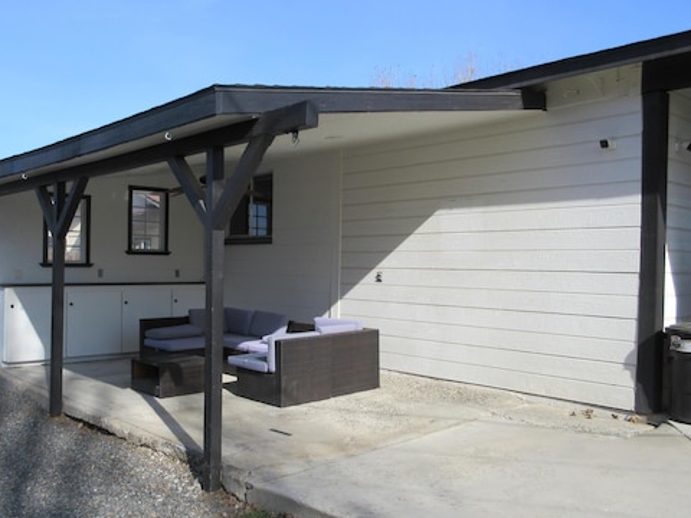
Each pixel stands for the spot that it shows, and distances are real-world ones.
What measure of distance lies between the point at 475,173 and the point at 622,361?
231 centimetres

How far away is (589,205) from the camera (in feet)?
18.2

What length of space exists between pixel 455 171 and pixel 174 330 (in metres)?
4.12

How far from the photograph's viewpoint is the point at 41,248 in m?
8.55

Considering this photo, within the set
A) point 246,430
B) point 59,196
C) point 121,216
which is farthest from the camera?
point 121,216

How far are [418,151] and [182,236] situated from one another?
15.9ft

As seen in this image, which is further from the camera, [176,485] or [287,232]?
[287,232]

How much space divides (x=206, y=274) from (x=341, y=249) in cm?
389

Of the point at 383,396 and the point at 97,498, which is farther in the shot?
the point at 383,396

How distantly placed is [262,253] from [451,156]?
3.54 m

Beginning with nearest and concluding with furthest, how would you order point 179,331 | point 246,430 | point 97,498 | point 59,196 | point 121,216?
point 97,498 < point 246,430 < point 59,196 < point 179,331 < point 121,216

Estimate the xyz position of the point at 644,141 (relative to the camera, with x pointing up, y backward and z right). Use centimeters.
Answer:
(97, -519, 248)

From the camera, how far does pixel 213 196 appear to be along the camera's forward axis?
399 centimetres

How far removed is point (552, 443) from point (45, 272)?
7.29 metres

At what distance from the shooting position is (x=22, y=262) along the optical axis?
835cm

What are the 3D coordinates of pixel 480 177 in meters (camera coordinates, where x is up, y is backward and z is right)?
(0.84, -6.35, 1.39)

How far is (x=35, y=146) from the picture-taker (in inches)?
234

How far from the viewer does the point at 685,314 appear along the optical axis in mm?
5685

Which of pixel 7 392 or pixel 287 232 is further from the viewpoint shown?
pixel 287 232

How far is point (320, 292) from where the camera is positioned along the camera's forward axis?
26.6ft

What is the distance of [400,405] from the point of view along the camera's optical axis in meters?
5.83

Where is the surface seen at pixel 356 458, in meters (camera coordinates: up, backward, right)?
(-1.41, -4.25, 0.07)

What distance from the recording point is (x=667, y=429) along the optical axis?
493 centimetres
